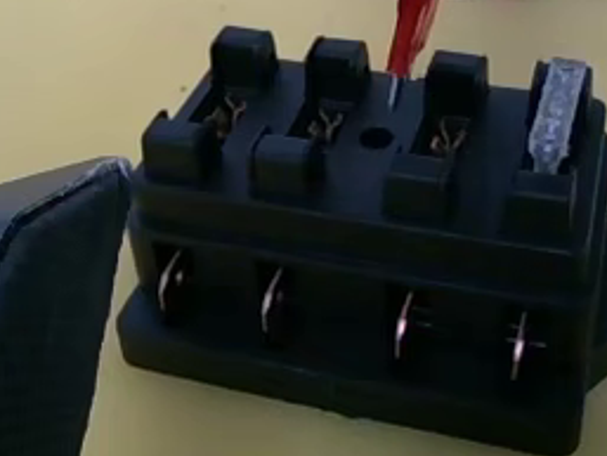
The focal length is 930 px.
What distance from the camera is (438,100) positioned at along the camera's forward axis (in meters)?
0.133

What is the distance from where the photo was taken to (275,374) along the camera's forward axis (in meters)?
0.132

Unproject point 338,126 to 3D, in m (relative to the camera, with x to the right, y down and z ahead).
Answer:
(0.005, -0.015, 0.135)

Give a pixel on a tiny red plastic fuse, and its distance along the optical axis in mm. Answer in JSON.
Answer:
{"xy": [414, 22], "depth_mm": 133}

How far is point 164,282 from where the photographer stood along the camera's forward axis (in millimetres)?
132

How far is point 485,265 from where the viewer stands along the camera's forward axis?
117mm

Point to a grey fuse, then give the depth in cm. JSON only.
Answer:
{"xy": [553, 116], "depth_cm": 12.0}

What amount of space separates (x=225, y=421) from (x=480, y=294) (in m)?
0.044

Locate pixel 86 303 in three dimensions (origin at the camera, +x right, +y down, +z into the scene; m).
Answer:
(-0.021, 0.007, 0.094)

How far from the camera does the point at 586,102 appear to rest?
0.421 ft

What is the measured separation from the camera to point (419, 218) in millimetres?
119

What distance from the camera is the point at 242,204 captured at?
4.91 inches

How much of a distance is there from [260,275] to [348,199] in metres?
0.017

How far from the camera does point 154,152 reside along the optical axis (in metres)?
0.127
